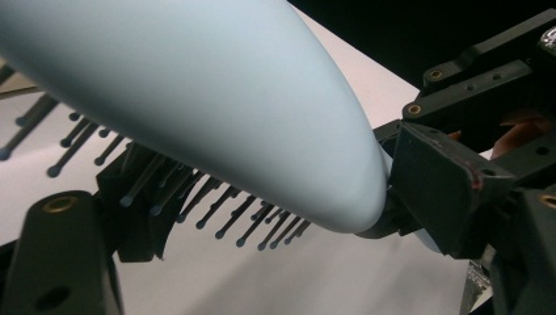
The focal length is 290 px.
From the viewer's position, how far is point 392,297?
18.5cm

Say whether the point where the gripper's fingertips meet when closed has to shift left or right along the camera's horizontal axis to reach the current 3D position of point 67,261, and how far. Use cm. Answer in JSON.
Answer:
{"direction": "left", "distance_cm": 4.4}

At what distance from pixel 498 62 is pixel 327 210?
0.11 metres

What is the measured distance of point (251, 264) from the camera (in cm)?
16.7

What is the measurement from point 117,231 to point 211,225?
0.10 meters

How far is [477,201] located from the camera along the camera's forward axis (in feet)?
0.21

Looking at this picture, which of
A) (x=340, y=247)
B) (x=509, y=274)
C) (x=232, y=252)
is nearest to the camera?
(x=509, y=274)

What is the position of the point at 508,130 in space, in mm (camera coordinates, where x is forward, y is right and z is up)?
(140, 114, 14)

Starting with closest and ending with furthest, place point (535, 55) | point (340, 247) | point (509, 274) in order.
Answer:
point (509, 274)
point (535, 55)
point (340, 247)

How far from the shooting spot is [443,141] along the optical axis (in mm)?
77

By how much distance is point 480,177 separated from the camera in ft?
0.20

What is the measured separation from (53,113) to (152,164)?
164 millimetres

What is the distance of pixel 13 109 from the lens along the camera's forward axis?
0.18 meters

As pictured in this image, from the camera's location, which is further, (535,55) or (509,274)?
(535,55)

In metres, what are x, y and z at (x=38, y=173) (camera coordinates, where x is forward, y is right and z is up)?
(0.158, -0.134, -0.009)

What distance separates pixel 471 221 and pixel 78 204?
0.305 ft

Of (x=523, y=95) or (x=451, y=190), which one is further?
(x=523, y=95)

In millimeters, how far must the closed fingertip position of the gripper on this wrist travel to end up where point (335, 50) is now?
372

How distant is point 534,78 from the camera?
0.374 ft

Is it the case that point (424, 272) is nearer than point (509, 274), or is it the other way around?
point (509, 274)

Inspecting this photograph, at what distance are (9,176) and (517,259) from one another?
0.22 meters

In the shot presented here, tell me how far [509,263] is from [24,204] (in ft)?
0.66

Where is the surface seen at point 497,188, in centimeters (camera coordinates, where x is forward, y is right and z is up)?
(6.4, 4.9, -0.7)

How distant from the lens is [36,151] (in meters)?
0.17

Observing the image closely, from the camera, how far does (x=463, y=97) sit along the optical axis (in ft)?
0.38

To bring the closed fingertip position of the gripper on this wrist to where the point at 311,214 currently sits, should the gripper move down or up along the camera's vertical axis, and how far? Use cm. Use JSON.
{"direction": "down", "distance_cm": 1.9}

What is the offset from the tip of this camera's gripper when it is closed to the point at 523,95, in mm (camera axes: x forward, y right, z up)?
(11, 99, 22)
